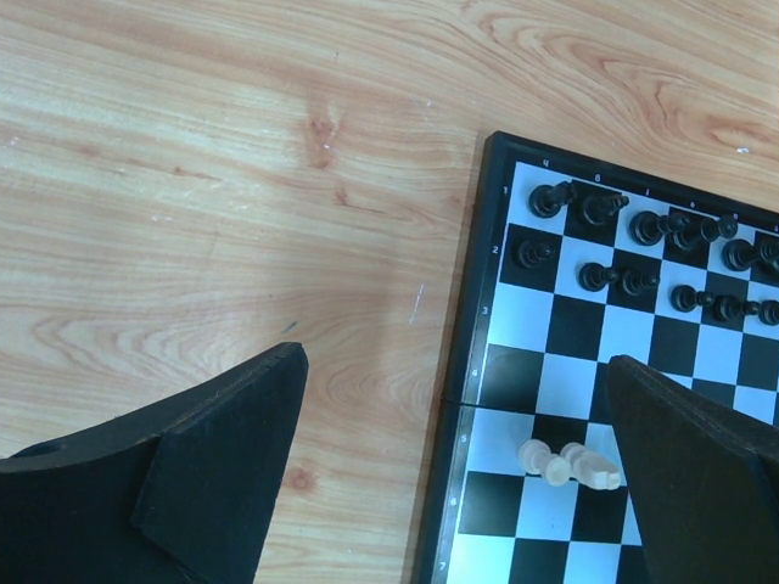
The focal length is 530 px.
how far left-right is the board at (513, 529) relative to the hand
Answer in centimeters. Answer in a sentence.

For the fingers to line up with the board at (513, 529), the hand should shift 3.0 cm right.

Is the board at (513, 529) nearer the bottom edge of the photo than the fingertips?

Yes.

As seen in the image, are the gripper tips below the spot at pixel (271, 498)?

No.

